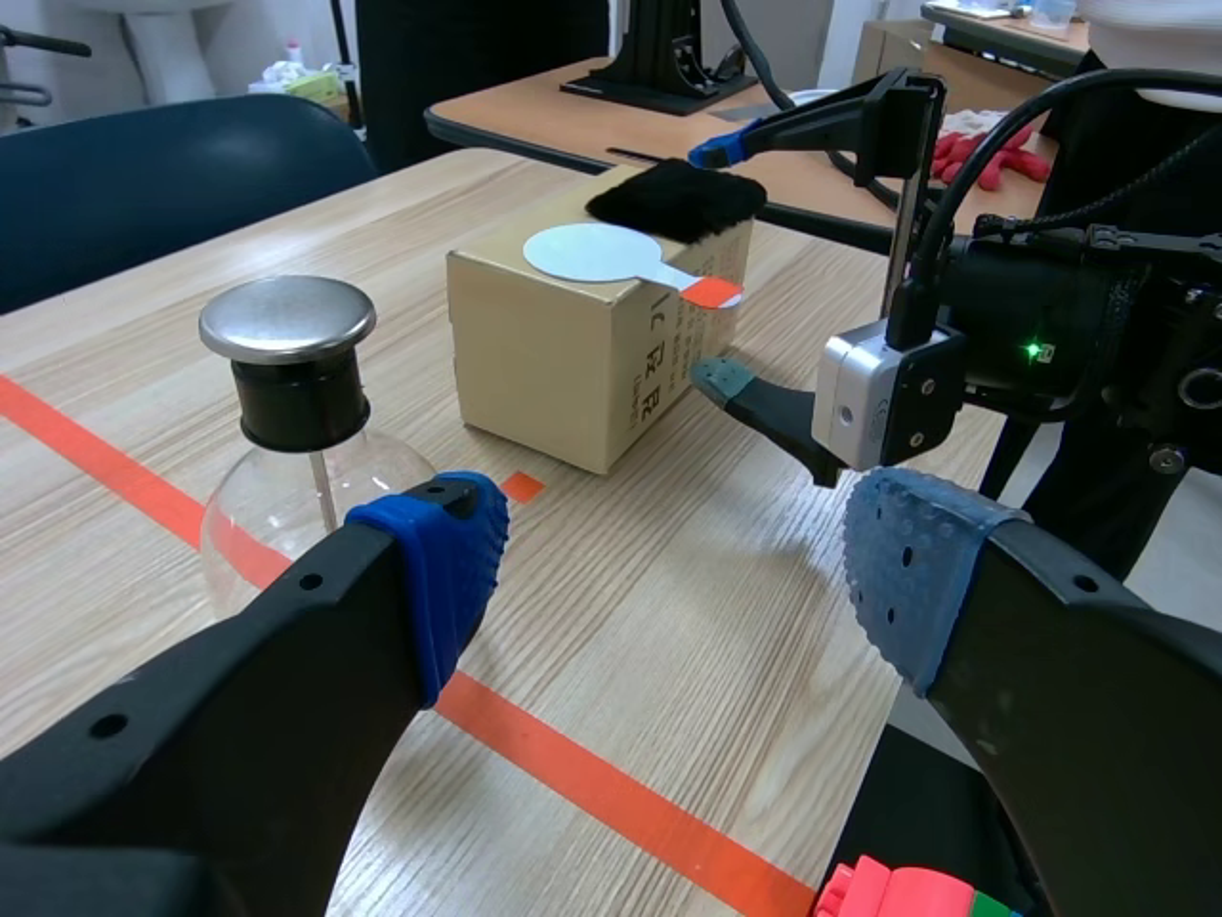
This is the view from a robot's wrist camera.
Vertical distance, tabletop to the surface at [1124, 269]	16.6 cm
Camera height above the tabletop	26.9 cm
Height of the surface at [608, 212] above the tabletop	11.0 cm
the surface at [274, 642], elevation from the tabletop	20.1 cm
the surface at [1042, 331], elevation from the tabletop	14.4 cm
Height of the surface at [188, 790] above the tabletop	19.9 cm
